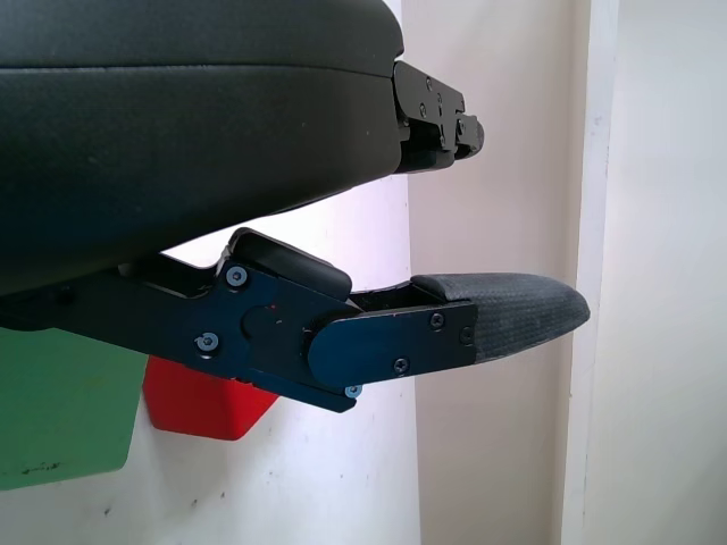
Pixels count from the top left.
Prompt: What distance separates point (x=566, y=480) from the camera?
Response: about 51.2 centimeters

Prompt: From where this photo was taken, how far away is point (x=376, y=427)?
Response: about 44.5 centimeters

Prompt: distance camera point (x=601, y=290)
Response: about 48.7 centimeters

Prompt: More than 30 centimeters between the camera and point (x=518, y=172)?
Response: yep

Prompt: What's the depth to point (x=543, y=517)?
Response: about 55.5 centimeters

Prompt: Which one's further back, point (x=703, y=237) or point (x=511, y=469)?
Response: point (x=511, y=469)

